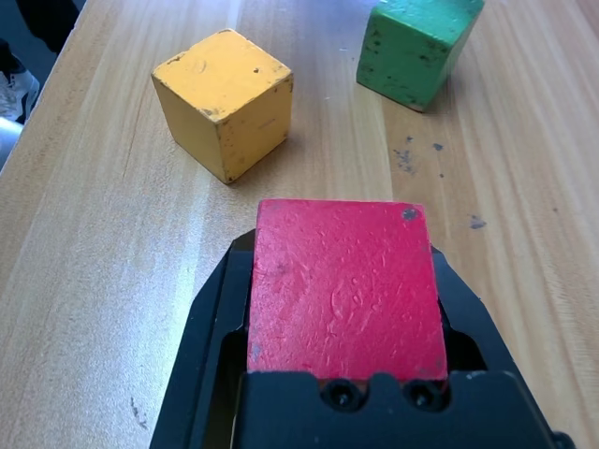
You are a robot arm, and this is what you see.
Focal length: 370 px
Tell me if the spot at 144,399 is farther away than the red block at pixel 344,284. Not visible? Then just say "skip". yes
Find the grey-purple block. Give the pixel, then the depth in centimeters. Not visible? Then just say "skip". skip
